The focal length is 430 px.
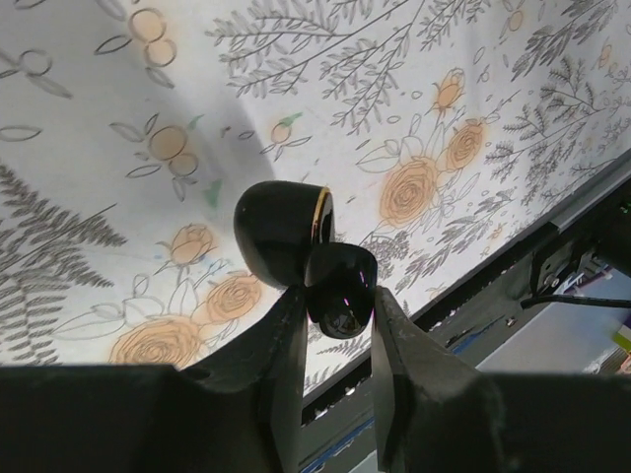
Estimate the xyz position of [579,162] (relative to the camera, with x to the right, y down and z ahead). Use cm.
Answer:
(20.2, -5.7, 31.0)

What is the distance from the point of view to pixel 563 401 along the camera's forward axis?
0.03m

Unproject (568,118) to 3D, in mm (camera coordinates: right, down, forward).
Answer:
(168, -79, 270)

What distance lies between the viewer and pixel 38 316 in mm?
159

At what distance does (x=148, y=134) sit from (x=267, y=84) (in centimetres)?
4.5

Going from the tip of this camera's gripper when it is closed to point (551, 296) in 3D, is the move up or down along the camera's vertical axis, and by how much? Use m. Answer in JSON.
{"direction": "down", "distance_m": 0.037}

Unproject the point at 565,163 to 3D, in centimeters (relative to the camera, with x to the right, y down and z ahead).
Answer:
(18.5, -5.4, 30.0)

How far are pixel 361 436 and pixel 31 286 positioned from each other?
0.29 meters

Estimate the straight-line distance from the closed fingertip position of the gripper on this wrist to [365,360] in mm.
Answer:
171

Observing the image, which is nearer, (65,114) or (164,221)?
(65,114)

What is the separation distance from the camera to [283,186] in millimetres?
130

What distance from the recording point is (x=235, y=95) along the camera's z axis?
0.498ft

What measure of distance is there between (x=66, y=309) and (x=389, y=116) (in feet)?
0.50

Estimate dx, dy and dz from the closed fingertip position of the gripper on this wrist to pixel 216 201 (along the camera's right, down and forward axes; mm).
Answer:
(-47, -34, 22)

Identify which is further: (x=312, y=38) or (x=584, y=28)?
(x=584, y=28)

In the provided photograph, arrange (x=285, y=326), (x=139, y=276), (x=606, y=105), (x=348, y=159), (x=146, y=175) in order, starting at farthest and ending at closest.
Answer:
(x=606, y=105) > (x=348, y=159) > (x=139, y=276) > (x=146, y=175) > (x=285, y=326)

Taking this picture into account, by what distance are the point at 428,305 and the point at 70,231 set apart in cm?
23.9

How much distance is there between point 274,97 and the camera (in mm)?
159

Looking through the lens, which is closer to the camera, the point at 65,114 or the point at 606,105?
the point at 65,114

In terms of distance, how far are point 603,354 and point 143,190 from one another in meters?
0.87

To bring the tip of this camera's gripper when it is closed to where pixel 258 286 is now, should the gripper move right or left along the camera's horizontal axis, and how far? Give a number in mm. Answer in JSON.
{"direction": "left", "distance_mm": 35}

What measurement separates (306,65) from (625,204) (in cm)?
35.3

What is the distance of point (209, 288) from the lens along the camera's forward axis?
193 mm

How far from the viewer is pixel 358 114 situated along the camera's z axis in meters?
0.18

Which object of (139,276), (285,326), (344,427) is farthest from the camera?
(344,427)

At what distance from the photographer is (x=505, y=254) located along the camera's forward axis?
33.6 cm

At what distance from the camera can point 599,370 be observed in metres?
0.80
